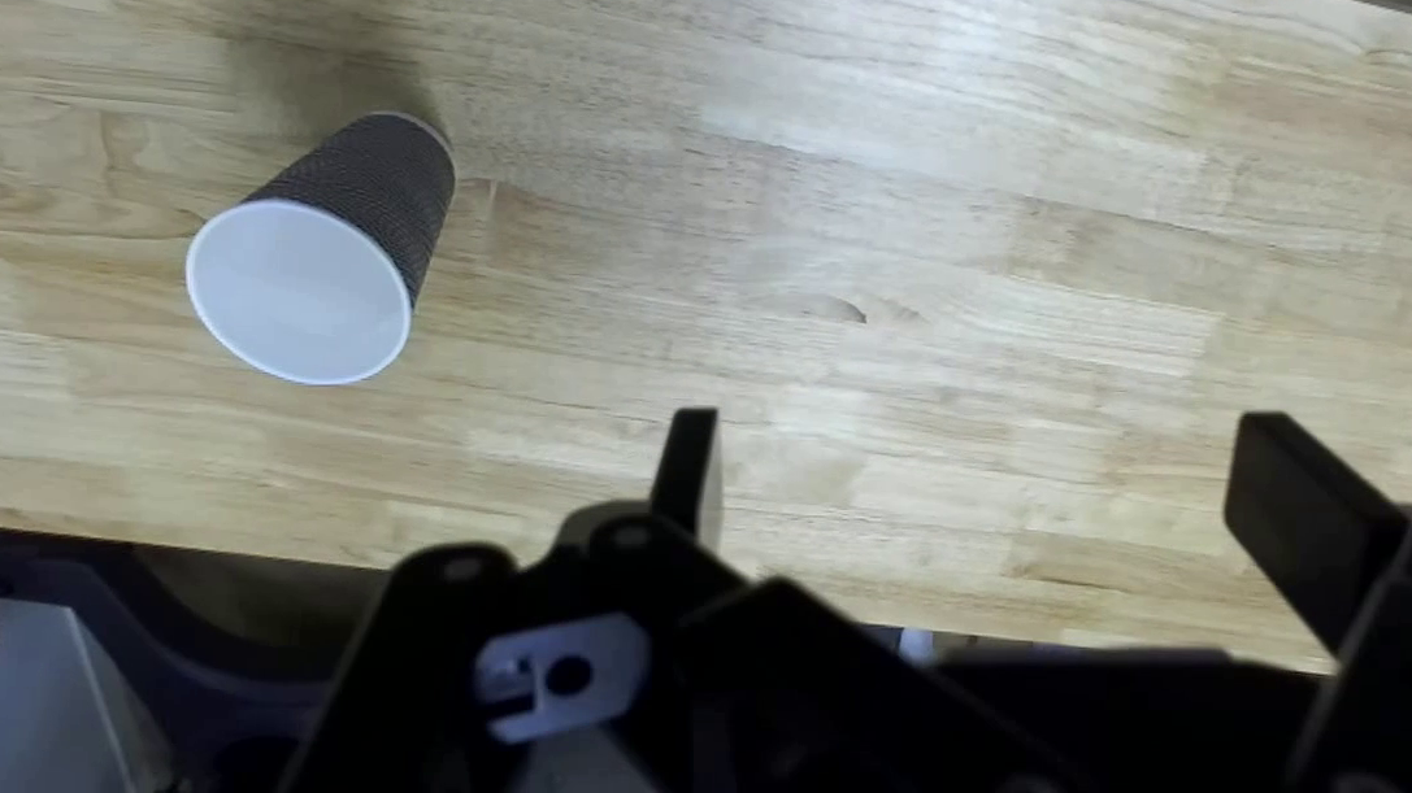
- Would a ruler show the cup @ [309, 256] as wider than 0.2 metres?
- No.
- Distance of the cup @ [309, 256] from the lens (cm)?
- It's 38.2 centimetres away.
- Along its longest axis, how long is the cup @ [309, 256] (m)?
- close to 0.133 metres
